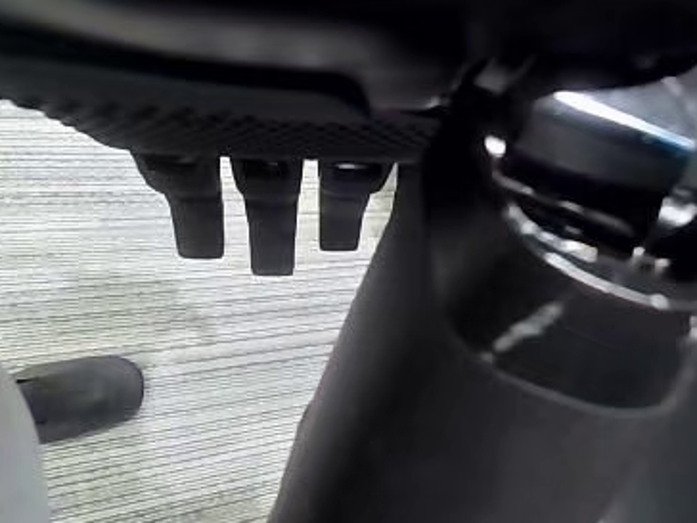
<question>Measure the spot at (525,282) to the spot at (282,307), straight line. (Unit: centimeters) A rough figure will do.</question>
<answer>56cm</answer>
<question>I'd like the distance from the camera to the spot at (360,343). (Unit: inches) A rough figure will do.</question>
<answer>3in</answer>
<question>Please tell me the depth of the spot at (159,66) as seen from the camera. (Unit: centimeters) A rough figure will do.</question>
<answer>6cm</answer>
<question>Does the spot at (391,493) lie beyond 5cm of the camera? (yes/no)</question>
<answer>yes</answer>
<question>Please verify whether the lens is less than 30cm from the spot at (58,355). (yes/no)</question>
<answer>no</answer>
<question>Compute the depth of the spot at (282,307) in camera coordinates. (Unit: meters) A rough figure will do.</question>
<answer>0.61m</answer>
